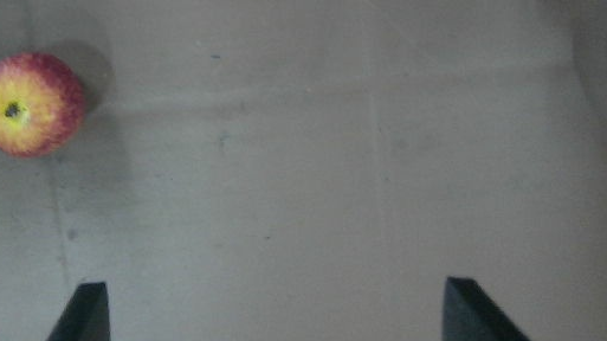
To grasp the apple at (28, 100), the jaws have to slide left.
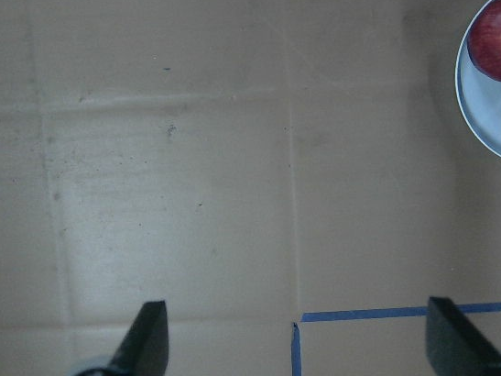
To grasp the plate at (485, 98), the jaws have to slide right.
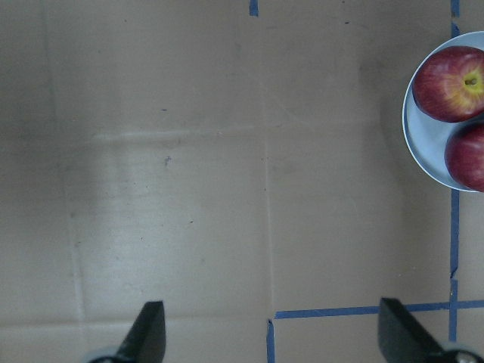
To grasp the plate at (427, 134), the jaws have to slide right.
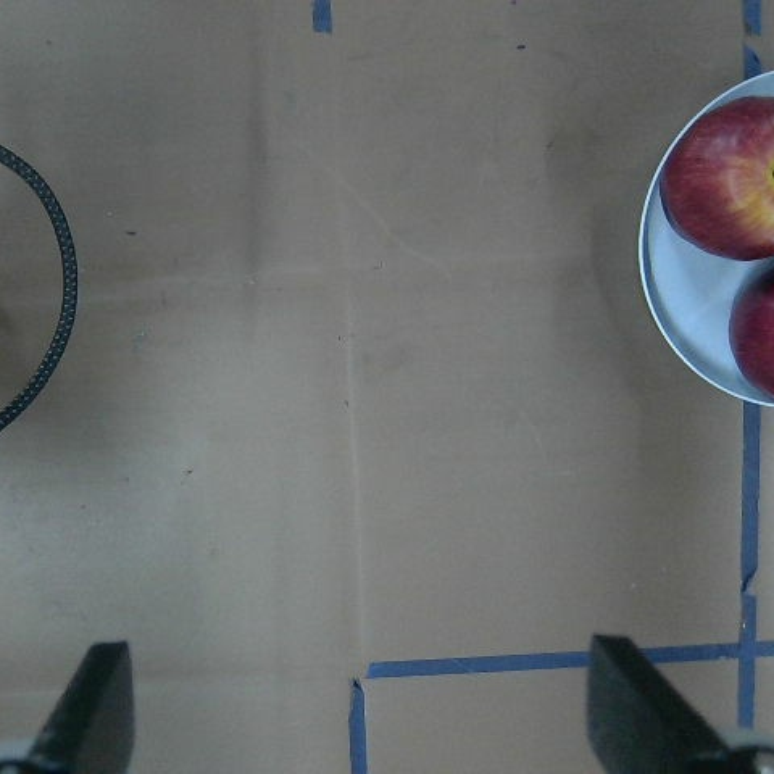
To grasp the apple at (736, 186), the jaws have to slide right.
